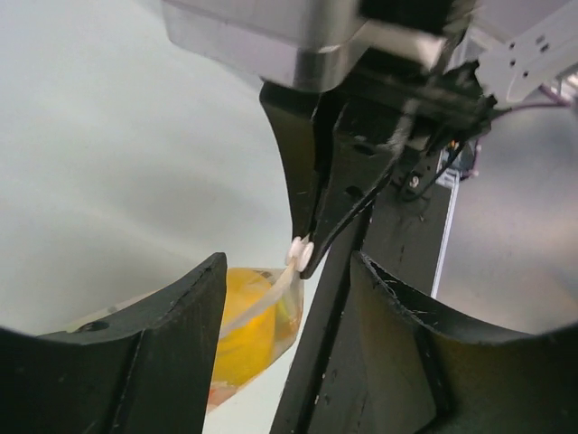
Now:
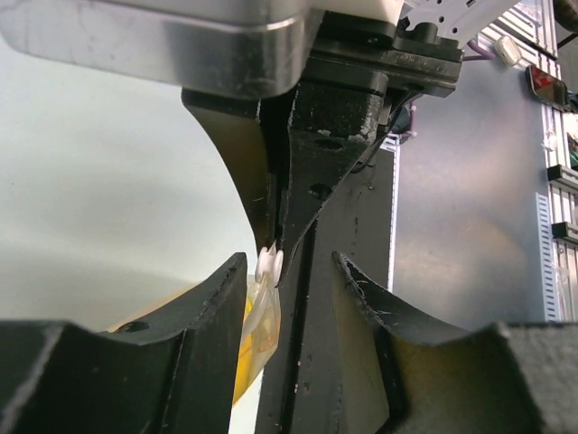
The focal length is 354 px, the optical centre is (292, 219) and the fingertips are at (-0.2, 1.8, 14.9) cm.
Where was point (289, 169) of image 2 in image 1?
[330, 169]
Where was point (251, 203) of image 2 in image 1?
[295, 196]
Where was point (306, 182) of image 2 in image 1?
[343, 183]
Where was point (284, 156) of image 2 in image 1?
[329, 157]
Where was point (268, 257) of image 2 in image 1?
[300, 245]
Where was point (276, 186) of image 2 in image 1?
[318, 183]
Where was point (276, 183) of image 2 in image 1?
[319, 180]
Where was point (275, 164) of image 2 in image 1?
[320, 163]
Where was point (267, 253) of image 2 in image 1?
[300, 242]
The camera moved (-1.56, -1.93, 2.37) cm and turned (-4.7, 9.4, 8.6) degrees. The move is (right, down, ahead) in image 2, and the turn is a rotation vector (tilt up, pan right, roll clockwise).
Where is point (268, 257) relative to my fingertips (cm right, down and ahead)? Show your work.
In image 1: (300, 245)
Lens distortion: small
Without the rotation = (300, 245) rotated by (4.7, -9.4, -8.6) degrees = (243, 219)
Shift in y = 219 - 257 = -38 px
Pixels from centre = 219 - 219 = 0 px
Depth = (focal length * move down - pixels from centre * move ahead) / shift = (354 * (-1.93) - 0 * 2.37) / (-38) = (-683.22 - 0) / (-38) = -683.22 / (-38) = 18.0 cm
Right of the camera = (x - centre x) * depth / focal length = (268 - 292) * 18.0 / 354 = -1.2 cm
Down from the camera = (y - centre y) * depth / focal length = (257 - 219) * 18.0 / 354 = 1.9 cm
Offset = (right, down, depth) - fingertips = (-1.2, 1.9, 18.0) - (-0.2, 1.8, 14.9) = (-1.0, 0.1, 3.1) cm
Between the fingers? no
